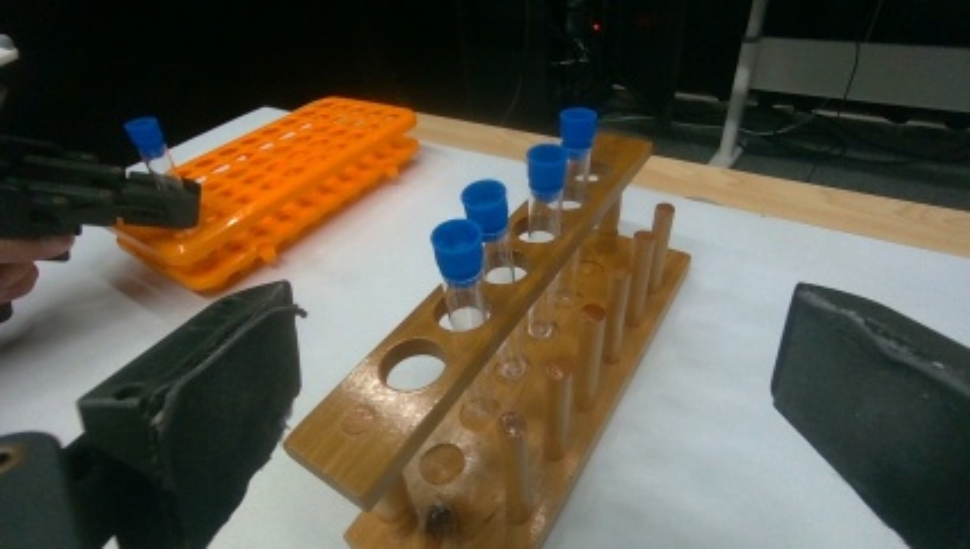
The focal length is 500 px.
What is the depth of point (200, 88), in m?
1.183
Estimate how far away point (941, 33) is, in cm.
141.5
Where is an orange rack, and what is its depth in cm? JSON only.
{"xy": [305, 165], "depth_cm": 39.0}
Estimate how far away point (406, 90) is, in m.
1.645
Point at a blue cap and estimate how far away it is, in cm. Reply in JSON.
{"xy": [456, 234], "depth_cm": 16.2}
